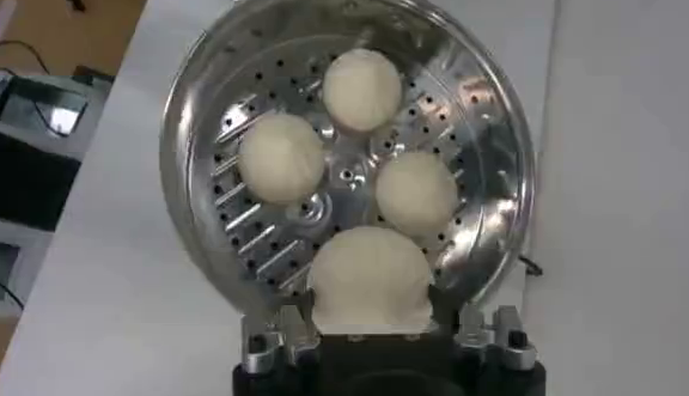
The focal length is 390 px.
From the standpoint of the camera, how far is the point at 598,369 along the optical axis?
0.517 m

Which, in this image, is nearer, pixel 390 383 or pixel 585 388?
pixel 390 383

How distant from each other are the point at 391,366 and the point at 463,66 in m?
0.306

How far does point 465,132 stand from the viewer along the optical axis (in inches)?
14.95

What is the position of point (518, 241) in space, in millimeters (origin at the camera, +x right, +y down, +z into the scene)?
(139, 34, 306)

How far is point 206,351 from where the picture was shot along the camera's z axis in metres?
0.446

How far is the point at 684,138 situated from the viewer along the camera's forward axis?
24.30 inches

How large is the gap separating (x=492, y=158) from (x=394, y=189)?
0.096 metres

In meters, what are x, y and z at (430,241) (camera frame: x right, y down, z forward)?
(0.078, 0.039, 0.351)

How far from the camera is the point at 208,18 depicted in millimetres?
538

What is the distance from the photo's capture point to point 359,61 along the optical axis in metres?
0.338

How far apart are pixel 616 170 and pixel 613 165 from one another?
0.048 feet

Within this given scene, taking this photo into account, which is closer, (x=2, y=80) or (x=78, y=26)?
(x=2, y=80)

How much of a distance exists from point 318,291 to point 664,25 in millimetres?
786

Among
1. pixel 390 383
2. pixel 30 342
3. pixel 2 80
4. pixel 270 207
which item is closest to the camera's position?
pixel 390 383

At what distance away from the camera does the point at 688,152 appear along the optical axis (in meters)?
0.613

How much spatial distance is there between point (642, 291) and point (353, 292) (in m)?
0.569

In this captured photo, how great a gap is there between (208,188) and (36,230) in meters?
0.786

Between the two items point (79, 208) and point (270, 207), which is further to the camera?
point (79, 208)

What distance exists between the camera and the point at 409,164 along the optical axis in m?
0.336

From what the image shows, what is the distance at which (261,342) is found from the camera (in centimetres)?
12.7

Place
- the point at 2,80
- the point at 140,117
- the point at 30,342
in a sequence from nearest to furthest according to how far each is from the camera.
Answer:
the point at 30,342 < the point at 140,117 < the point at 2,80

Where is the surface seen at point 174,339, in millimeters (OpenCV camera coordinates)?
(-193, 160, 442)
